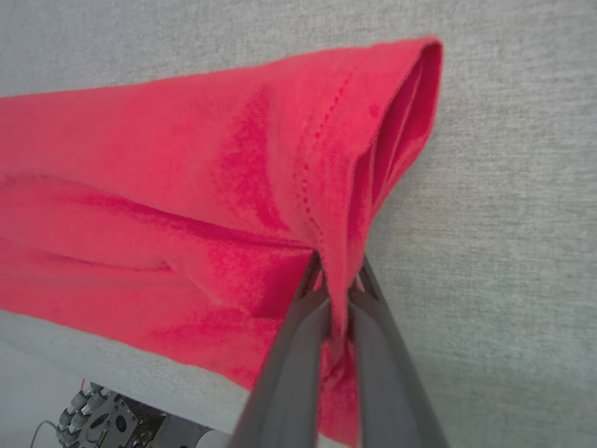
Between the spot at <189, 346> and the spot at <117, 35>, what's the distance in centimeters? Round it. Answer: 17
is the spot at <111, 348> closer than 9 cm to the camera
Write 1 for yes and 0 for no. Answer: 0
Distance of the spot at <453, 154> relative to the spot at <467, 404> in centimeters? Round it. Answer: 9
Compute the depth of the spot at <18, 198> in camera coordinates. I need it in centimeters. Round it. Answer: 19
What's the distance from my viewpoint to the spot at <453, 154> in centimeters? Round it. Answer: 10
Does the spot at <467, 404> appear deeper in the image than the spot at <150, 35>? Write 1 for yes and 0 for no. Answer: 0
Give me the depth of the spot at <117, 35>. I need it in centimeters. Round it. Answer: 17
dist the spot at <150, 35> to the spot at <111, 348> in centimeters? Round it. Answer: 18
